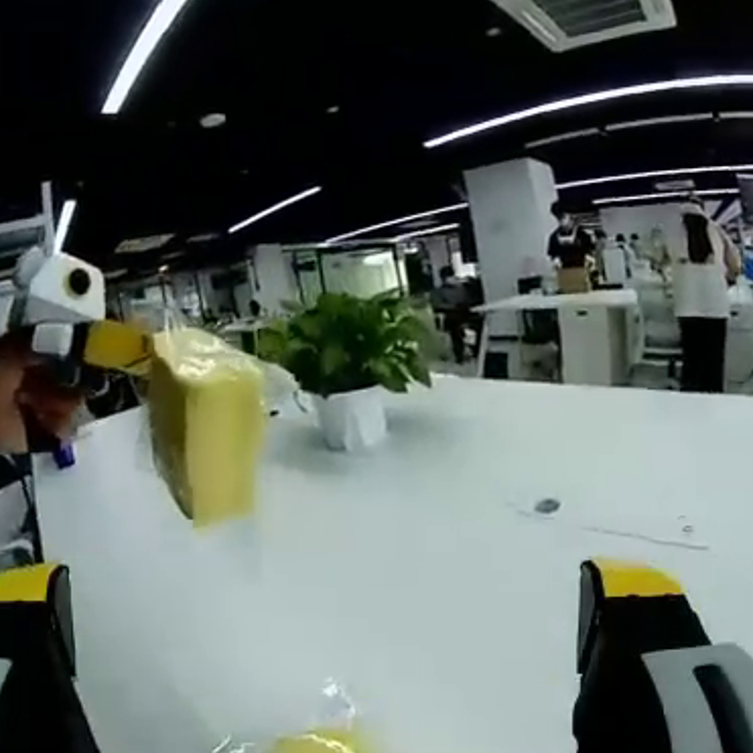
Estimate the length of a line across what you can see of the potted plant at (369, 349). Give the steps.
Actual span ≈ 26.1 cm
Edge pixels: (311, 392), (414, 317)
Apparent span = sqrt((414 - 311)^2 + (392 - 317)^2) = 127 px
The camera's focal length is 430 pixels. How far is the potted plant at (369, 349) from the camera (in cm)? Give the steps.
Distance = focal length * actual span / apparent span = 430 * 26.1 / 127 = 88.4 cm
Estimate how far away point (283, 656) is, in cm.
35.9
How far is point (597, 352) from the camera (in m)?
2.601
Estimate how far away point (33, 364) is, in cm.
27.4
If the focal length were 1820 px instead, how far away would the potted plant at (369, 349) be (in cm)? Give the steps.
Distance = focal length * actual span / apparent span = 1820 * 26.1 / 127 = 374.0 cm
